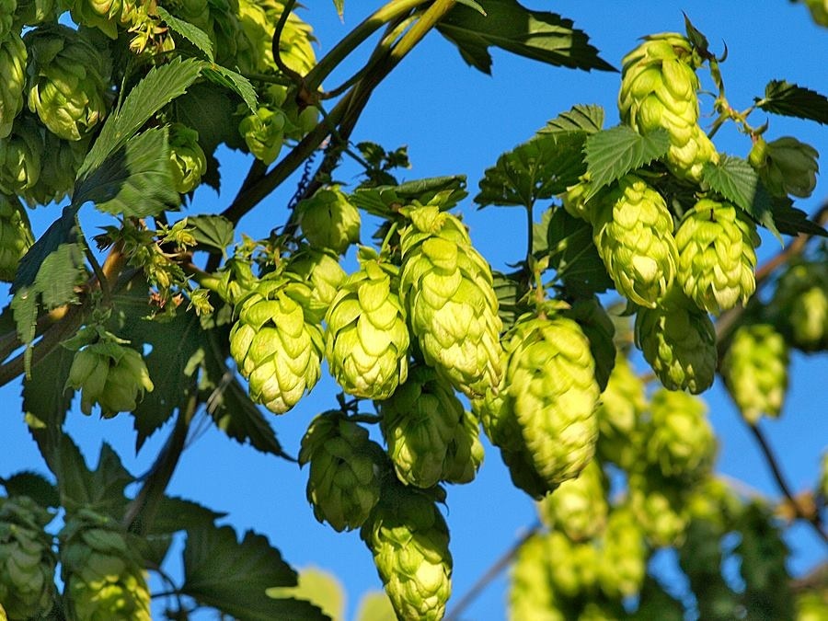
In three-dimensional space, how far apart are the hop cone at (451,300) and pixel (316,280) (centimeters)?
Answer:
I get 5.1 centimeters.
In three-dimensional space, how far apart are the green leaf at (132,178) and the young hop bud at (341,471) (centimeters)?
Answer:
I get 9.7 centimeters.
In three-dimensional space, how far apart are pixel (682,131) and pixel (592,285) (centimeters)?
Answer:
I get 5.6 centimeters.
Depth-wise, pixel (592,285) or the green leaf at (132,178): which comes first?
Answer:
The green leaf at (132,178) sits closer.
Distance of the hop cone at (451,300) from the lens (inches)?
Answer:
I'd estimate 16.4 inches.
